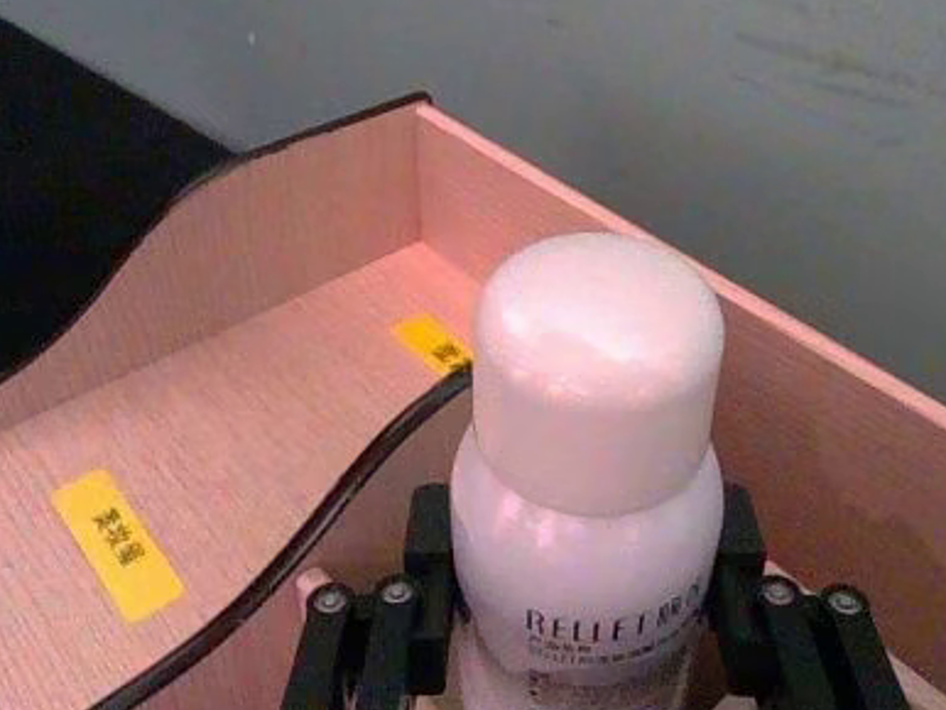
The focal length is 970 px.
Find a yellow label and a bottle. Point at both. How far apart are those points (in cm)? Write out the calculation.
Yellow label: pixel (109, 532), depth ≈ 23.8 cm
Bottle: pixel (586, 473), depth ≈ 12.2 cm
Offset across the image ≈ 12.1 cm
Depth offset = 23.8 - 12.2 = 11.6 cm
Distance = sqrt(offset across the image^2 + depth offset^2) = sqrt(12.1^2 + 11.6^2) = 16.8 cm
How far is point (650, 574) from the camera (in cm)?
13.0
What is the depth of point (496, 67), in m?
0.390
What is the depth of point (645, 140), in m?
0.354
